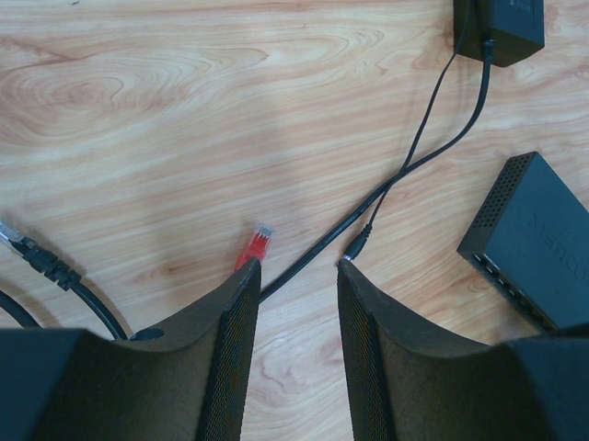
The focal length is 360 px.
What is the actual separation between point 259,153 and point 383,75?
114 mm

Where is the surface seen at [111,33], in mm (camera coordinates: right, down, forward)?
(-104, -104, 195)

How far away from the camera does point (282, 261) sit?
0.221 m

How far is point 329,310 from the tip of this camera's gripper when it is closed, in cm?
9.0

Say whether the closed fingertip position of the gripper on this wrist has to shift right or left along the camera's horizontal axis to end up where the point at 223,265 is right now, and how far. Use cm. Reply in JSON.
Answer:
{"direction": "left", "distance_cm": 4.4}

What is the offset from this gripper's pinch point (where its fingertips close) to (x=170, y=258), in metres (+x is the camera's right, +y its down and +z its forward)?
(-0.070, -0.001, 0.048)

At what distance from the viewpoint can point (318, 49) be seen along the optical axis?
24.2cm

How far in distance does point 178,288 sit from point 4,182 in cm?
9.8

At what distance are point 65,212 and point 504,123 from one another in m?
0.327

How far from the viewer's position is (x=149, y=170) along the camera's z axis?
197 mm

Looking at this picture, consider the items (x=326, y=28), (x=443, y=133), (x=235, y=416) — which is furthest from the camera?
(x=443, y=133)

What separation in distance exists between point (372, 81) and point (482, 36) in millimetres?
93

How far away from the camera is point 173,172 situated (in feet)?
0.661

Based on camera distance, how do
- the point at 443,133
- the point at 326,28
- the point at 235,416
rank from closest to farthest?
the point at 235,416 → the point at 326,28 → the point at 443,133

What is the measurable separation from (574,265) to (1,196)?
383 mm

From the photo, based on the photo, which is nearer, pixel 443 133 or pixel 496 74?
pixel 443 133

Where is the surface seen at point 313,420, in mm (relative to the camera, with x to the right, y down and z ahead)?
(8, 122, 220)

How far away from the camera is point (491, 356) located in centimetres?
3.8

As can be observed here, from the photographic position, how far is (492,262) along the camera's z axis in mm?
253

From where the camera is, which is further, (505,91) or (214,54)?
(505,91)

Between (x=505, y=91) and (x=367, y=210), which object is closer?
(x=367, y=210)

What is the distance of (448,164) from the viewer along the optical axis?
27.6 cm

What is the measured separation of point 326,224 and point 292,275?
1.59 inches

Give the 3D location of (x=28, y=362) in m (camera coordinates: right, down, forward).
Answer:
(-0.024, 0.013, 0.032)

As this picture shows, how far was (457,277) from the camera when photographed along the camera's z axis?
27.1 centimetres

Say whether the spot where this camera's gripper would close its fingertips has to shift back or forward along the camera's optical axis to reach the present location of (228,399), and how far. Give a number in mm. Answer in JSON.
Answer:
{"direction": "back", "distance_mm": 61}

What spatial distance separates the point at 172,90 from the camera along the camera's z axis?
205 mm
